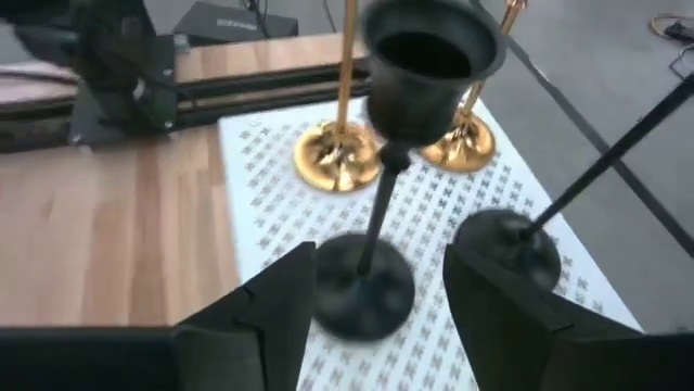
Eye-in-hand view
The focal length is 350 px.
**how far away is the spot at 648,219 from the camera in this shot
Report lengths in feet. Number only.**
5.0

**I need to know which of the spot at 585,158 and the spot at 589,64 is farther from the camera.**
spot at 589,64

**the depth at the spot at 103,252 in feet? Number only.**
1.2

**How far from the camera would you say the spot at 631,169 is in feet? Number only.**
5.5

